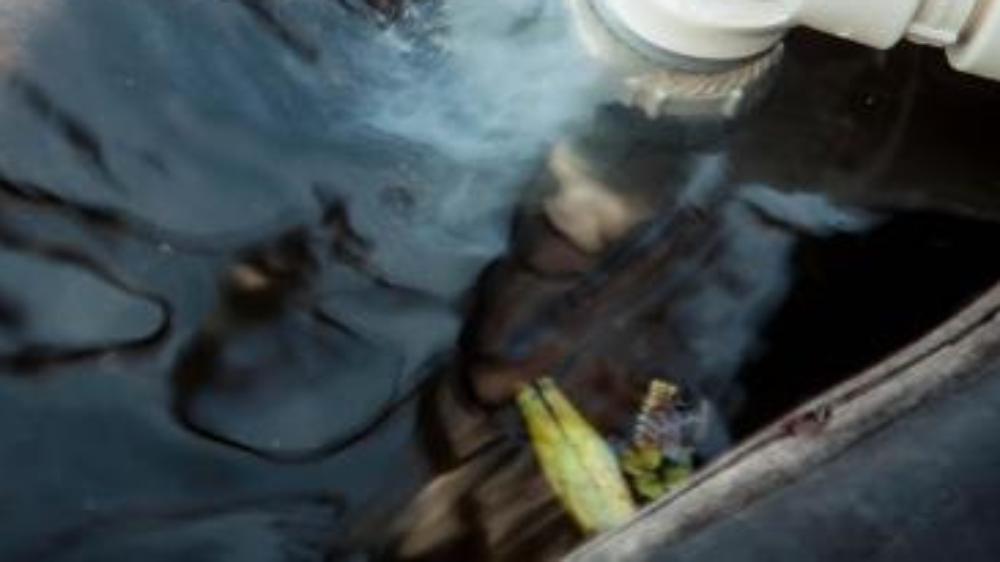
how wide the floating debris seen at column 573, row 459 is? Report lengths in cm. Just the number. 1.8
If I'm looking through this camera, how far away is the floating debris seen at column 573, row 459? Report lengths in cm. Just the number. 63.2
